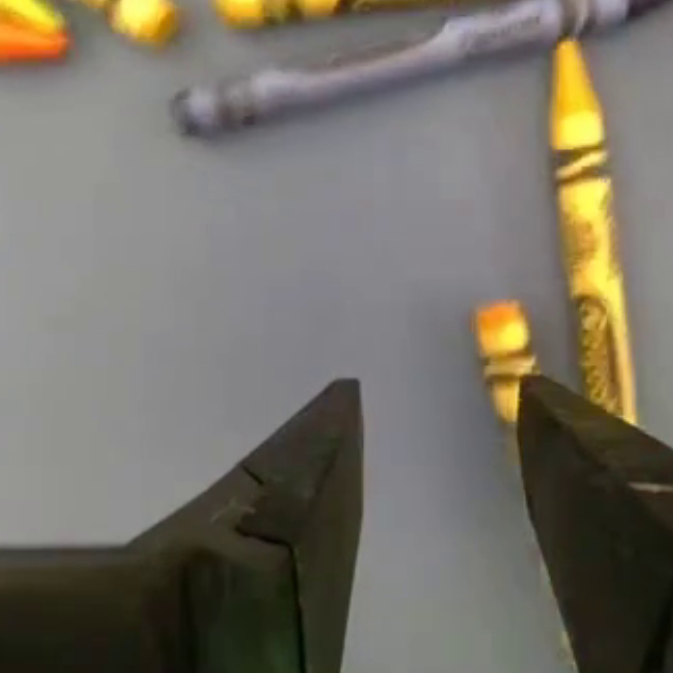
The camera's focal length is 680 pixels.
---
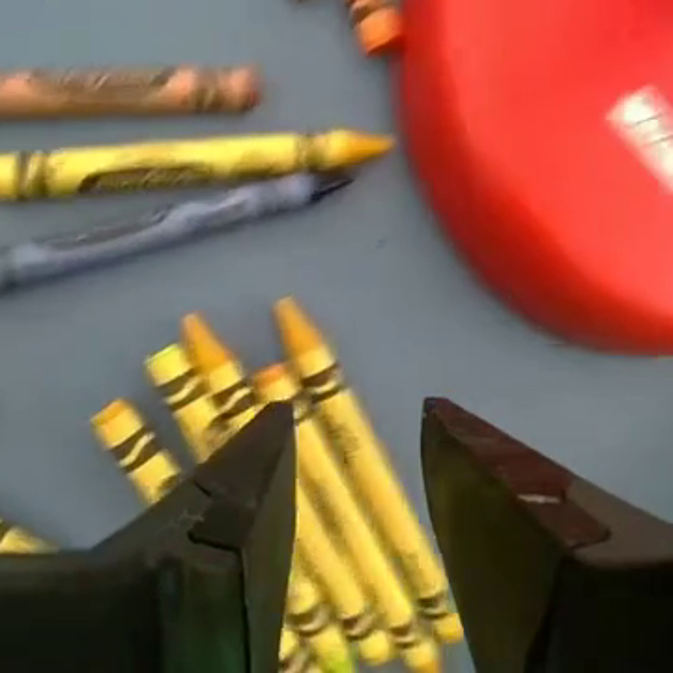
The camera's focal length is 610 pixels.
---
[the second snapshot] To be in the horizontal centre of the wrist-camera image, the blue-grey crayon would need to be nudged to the right.
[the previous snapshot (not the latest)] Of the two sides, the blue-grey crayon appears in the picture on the right.
